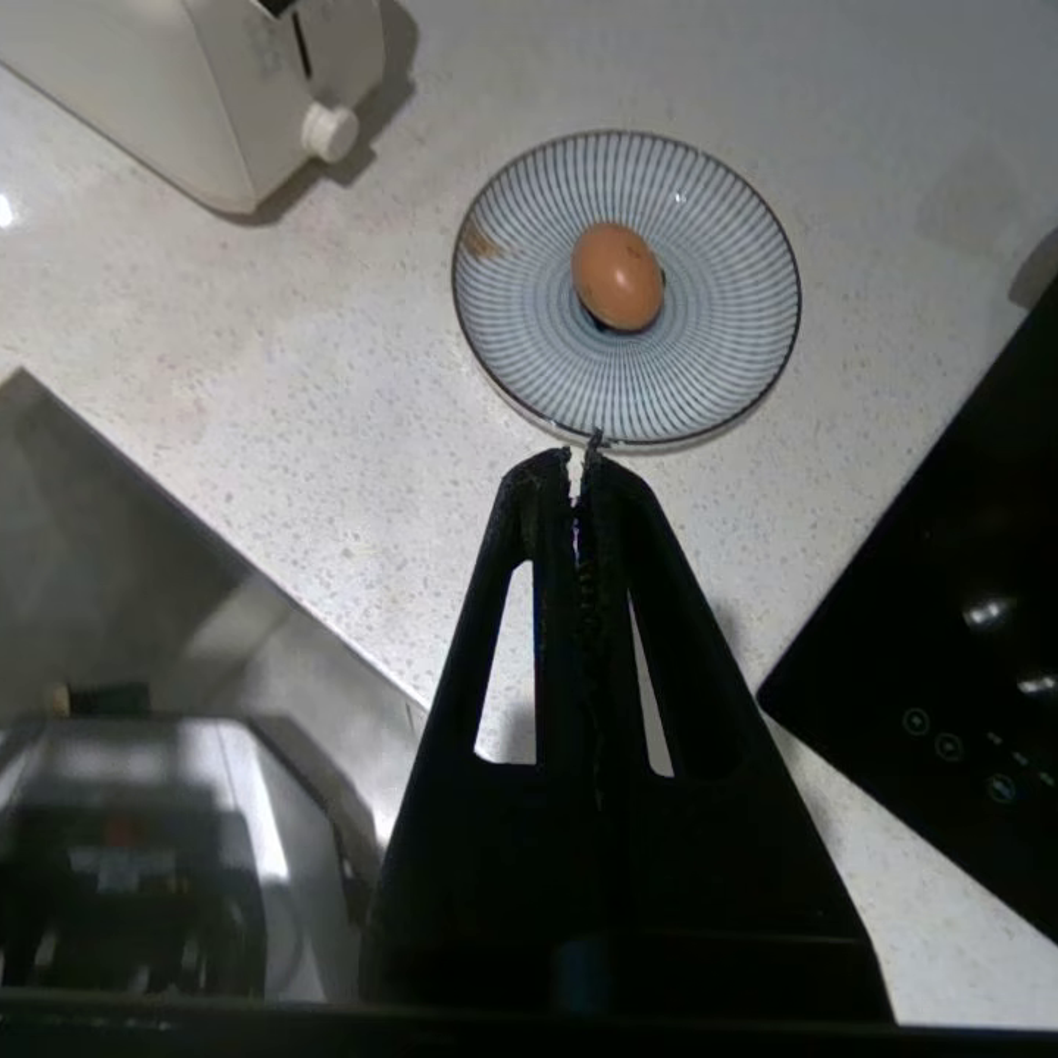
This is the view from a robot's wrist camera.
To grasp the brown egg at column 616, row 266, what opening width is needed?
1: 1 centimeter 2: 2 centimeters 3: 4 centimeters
3
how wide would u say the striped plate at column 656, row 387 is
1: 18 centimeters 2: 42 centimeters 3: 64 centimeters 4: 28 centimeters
1
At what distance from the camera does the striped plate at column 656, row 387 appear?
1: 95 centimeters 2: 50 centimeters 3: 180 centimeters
2
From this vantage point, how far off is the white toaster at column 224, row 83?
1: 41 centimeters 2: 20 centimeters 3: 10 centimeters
1
